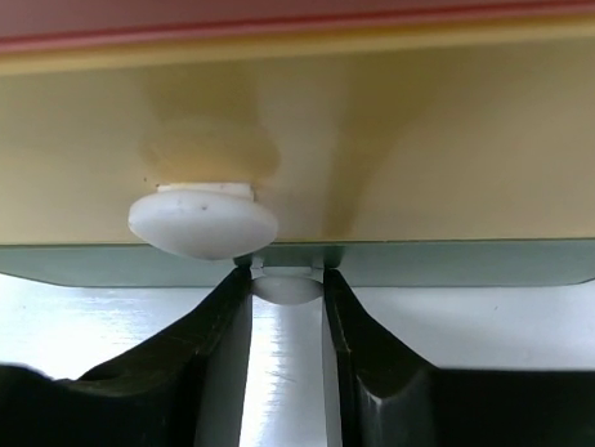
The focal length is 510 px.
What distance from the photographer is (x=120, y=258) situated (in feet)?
0.454

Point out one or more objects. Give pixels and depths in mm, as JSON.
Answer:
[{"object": "small white round knob", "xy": [289, 286], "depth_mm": 142}]

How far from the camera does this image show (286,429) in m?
0.171

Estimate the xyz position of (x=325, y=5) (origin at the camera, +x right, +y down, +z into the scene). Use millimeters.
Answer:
(3, -22, 51)

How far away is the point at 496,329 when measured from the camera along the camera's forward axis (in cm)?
17.0

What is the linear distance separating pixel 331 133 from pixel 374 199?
2.4 cm

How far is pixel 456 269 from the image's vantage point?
0.144 meters

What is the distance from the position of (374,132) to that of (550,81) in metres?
0.022

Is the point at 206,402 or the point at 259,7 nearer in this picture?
the point at 259,7

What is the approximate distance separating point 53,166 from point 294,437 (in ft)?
0.411

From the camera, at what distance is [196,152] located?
7.5cm

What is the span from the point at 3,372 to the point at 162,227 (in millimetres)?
48

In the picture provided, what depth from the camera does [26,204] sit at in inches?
3.86

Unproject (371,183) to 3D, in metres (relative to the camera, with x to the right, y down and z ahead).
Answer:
(0.012, -0.007, 0.084)

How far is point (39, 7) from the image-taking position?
5.4cm

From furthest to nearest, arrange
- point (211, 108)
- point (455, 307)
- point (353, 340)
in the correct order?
point (455, 307)
point (353, 340)
point (211, 108)

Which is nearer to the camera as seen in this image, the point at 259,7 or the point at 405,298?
the point at 259,7

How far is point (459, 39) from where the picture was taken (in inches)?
2.00
